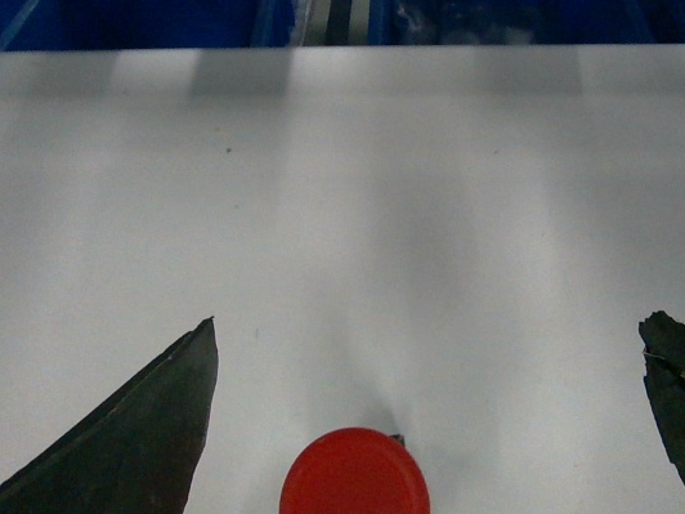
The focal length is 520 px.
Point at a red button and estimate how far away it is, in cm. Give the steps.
Pixel: (354, 481)
Edges: (285, 479), (424, 479)
Span in pixels = 424 - 285 = 139 px
True span ≈ 3.4 cm
Depth = focal length × true span / span in pixels = 520 × 3.4 / 139 = 12.7 cm
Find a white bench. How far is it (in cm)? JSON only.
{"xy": [381, 195], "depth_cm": 25.1}
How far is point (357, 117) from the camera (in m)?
0.273
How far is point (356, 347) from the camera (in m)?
0.219
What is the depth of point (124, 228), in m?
0.250
